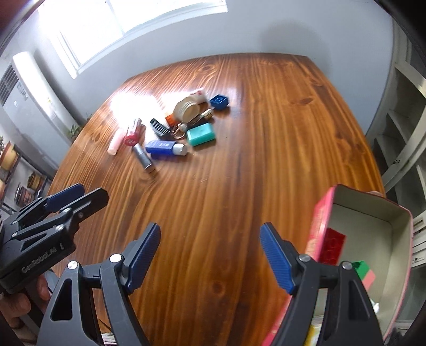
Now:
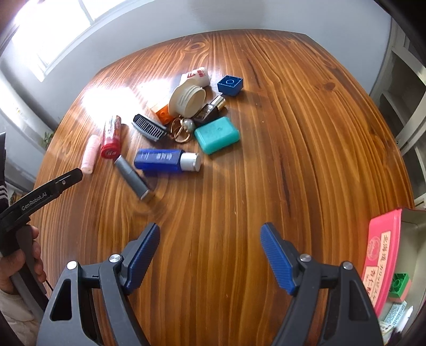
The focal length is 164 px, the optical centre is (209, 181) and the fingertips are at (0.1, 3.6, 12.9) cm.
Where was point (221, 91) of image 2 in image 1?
[213, 105]
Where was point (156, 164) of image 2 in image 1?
[159, 149]
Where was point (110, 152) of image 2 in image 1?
[130, 141]
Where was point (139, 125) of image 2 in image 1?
[153, 125]
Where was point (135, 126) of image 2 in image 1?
[151, 126]
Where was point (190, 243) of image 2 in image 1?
[168, 198]
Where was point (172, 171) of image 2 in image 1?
[169, 155]
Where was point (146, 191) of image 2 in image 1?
[149, 164]
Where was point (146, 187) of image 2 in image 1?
[150, 163]
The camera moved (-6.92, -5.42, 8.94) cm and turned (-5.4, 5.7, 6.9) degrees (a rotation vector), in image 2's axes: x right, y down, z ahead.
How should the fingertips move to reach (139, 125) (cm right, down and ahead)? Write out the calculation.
In image 1: (153, 125)
Lens distortion: noticeable, but triangulation still works here
With the camera's turn undone = (153, 125) rotated by (5.4, -5.7, -6.9) degrees = (124, 113)
Disparity in x = 124 - 139 = -15 px
Pixels from centre = 124 - 209 = -85 px
Depth = (focal length × move right - pixels from centre × move ahead) / disparity = (164 × (-6.92) - (-85) × 8.94) / (-15) = (-1134.88 - (-759.9)) / (-15) = -374.98 / (-15) = 25.0 cm
Right of the camera ≈ -11.9 cm
Down from the camera ≈ -9.6 cm
From the fingertips = (right, down, depth) - fingertips = (-11.9, -9.6, 25.0) - (0.1, 3.6, 12.9) = (-12.0, -13.2, 12.1) cm
Would the fingertips close on that exact spot? no
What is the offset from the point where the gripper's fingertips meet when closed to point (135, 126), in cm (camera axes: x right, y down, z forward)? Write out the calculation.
In image 1: (151, 126)
Lens distortion: too large to triangulate
Depth ≈ 23.9 cm
Right of the camera ≈ -12.1 cm
Down from the camera ≈ -9.1 cm
From the fingertips = (right, down, depth) - fingertips = (-12.1, -9.1, 23.9) - (0.1, 3.6, 12.9) = (-12.2, -12.7, 11.0) cm
Would the fingertips close on that exact spot? no
